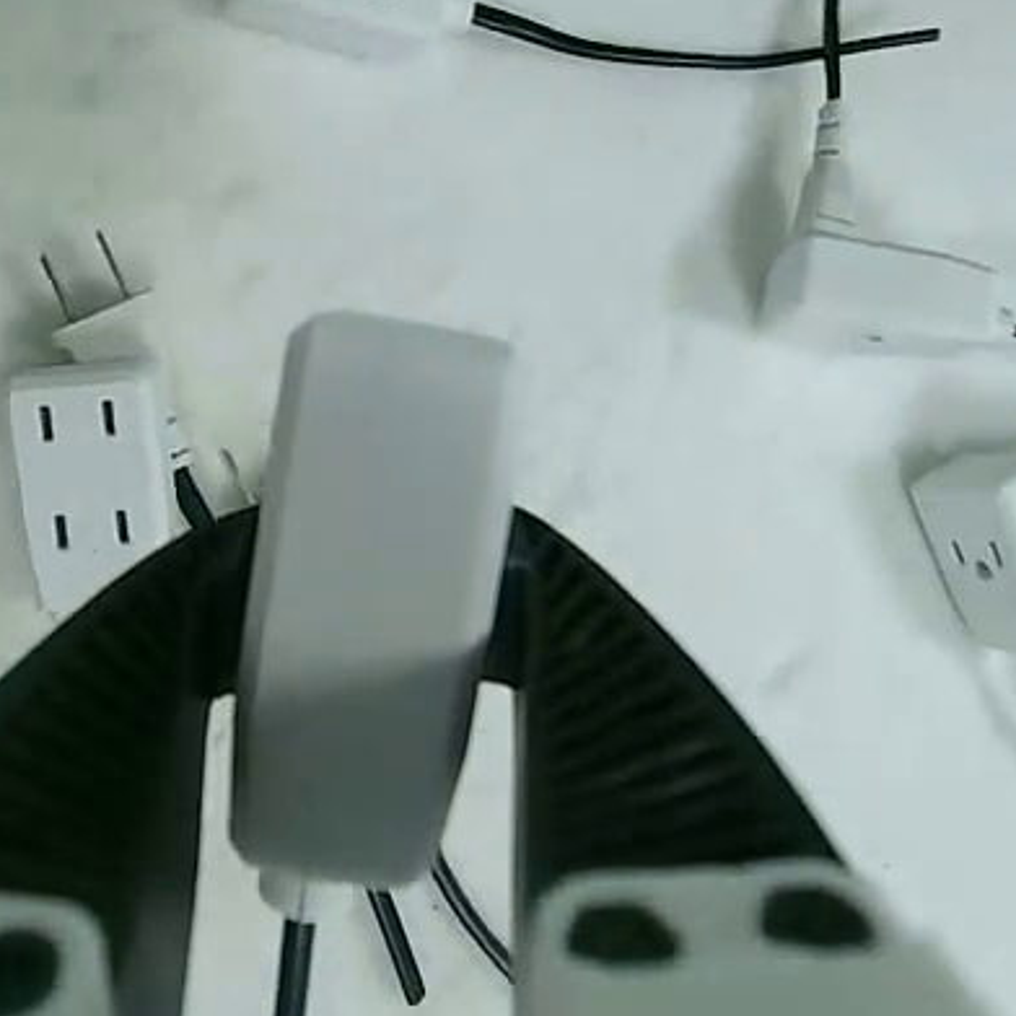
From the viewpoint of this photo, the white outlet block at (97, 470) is 23 centimetres away.
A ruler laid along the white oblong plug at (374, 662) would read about 6 centimetres.
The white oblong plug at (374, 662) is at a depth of 11 centimetres.
